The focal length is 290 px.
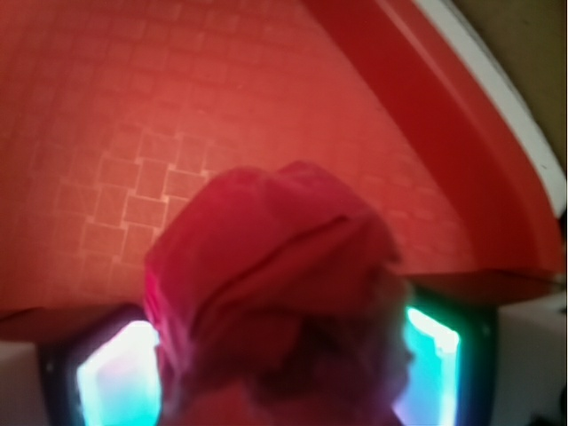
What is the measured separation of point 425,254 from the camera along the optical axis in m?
0.084

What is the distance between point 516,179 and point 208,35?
9.0 cm

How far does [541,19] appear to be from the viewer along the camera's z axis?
7.9 cm

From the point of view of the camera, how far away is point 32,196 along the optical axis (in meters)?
0.071

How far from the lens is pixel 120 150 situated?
2.98 inches

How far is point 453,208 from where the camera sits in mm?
84

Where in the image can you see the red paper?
[276,294]

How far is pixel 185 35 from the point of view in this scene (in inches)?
3.22

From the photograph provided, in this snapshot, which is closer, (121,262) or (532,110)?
(121,262)

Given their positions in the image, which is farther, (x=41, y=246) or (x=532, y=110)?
(x=532, y=110)

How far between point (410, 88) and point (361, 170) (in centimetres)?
2.5

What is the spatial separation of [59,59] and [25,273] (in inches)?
2.32

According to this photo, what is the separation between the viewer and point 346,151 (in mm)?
84

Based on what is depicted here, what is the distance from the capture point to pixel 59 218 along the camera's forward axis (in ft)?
0.235

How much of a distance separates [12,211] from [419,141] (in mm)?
111

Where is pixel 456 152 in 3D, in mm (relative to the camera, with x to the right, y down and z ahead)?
(49, -17, 74)

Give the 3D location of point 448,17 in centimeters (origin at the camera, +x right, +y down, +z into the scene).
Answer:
(6.5, -7.3, 9.9)
